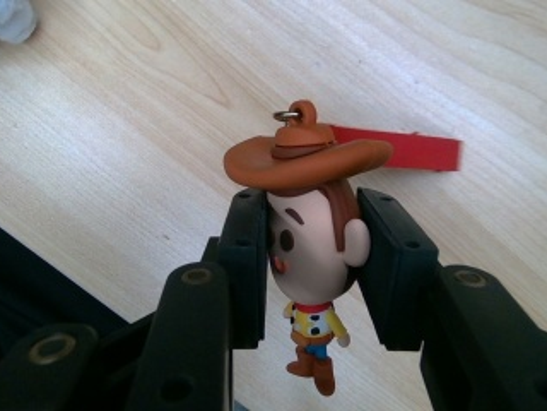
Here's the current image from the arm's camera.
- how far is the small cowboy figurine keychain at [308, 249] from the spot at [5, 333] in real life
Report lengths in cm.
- 22 cm
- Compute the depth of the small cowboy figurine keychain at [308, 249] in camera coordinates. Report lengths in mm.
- 92 mm
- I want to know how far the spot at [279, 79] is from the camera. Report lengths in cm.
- 20 cm
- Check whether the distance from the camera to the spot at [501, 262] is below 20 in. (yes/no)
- Yes
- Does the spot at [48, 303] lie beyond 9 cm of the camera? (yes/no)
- Yes
